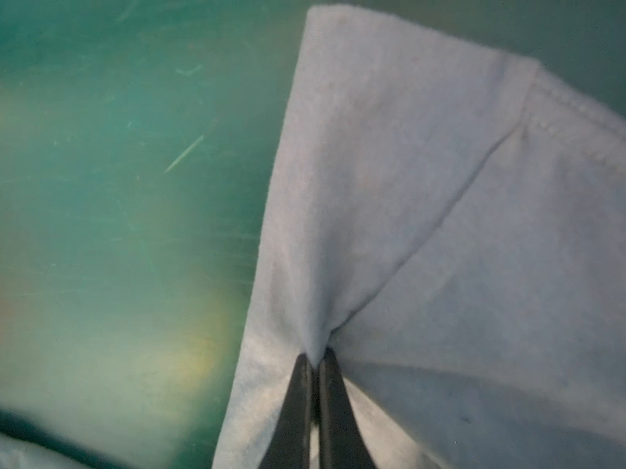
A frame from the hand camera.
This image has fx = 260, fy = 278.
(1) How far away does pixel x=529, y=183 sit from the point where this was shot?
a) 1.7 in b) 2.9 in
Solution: b
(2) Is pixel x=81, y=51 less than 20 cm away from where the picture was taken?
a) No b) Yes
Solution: b
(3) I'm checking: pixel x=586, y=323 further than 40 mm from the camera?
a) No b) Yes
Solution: b
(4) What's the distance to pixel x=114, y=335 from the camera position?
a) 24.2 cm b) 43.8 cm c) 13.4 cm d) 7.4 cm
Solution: c
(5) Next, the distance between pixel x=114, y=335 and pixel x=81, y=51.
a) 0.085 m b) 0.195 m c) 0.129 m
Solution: c
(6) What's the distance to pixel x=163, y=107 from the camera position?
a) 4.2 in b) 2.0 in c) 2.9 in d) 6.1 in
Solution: a
